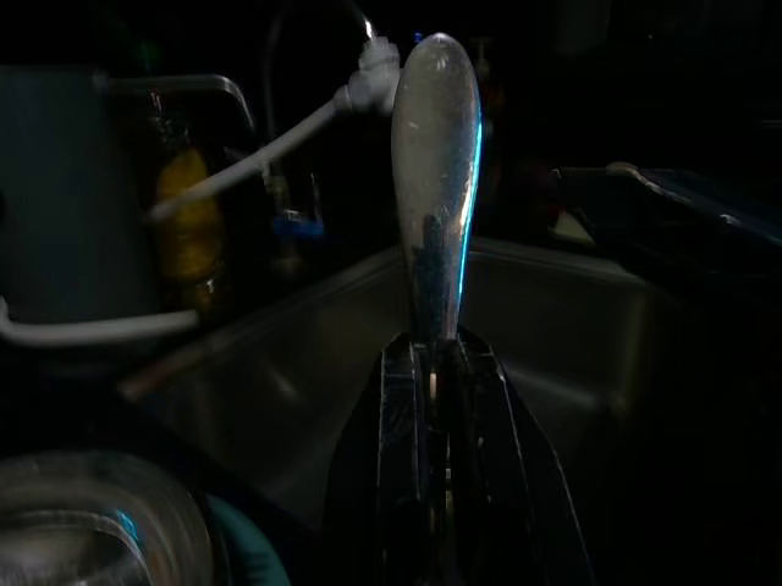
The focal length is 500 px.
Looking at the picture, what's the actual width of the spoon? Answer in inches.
Something like 0.7 inches.
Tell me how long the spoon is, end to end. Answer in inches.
Roughly 2.6 inches at its longest.
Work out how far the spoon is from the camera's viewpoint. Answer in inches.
4.0 inches from the camera.
